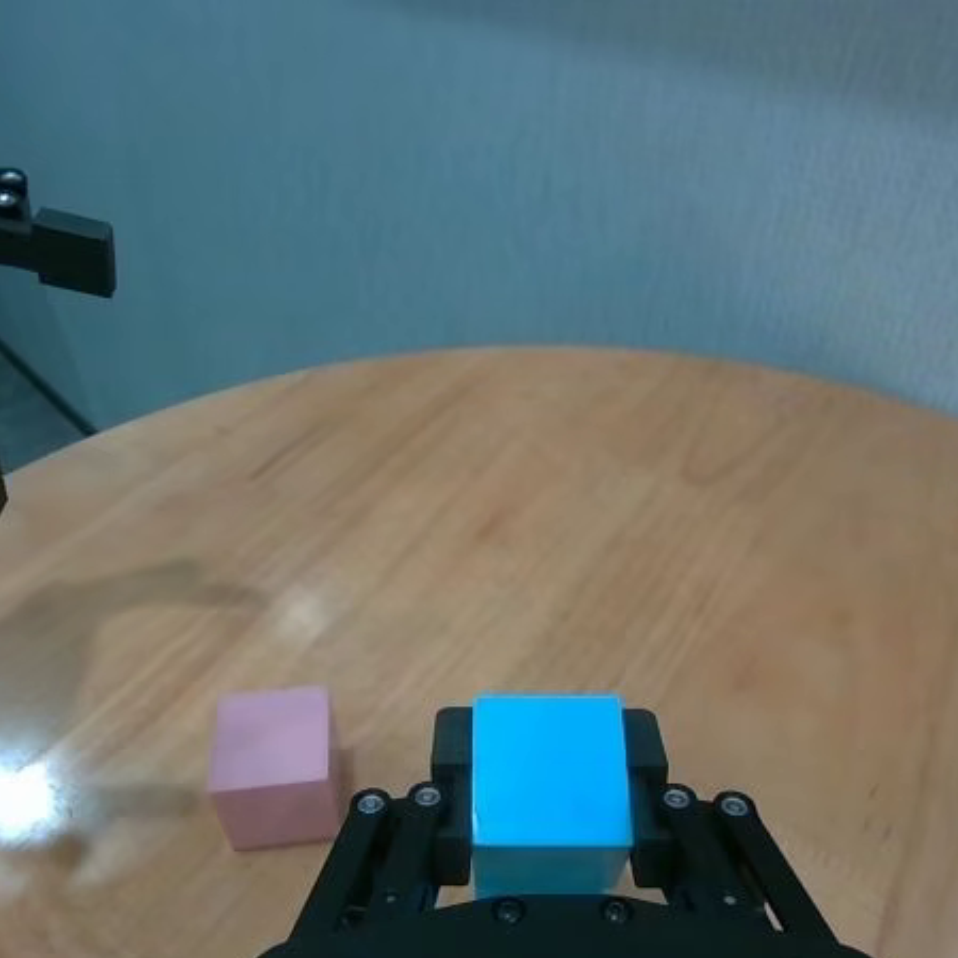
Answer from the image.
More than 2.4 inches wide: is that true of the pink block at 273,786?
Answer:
no
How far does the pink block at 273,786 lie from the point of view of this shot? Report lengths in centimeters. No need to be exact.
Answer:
The pink block at 273,786 sits about 21 centimeters away.
